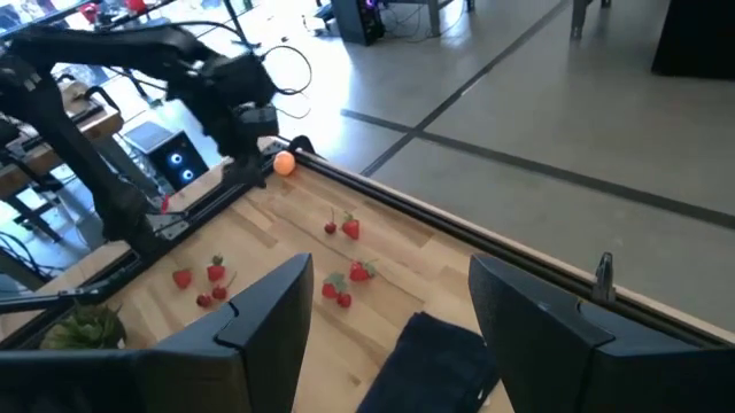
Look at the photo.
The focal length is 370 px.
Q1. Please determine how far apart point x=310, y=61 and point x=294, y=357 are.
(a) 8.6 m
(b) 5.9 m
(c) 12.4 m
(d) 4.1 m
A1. (d)

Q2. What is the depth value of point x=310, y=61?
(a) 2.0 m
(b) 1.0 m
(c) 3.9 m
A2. (c)

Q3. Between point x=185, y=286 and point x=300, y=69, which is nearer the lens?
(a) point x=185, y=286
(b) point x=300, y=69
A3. (a)

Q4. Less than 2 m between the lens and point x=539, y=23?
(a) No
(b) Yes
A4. (a)

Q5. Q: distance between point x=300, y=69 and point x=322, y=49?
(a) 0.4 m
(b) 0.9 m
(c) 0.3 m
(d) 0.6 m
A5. (a)

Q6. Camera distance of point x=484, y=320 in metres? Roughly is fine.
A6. 0.1 m

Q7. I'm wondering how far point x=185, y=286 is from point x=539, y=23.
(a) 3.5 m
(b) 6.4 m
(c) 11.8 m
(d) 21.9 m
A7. (a)

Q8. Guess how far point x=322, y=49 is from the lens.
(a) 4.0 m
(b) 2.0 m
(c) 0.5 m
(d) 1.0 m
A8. (a)

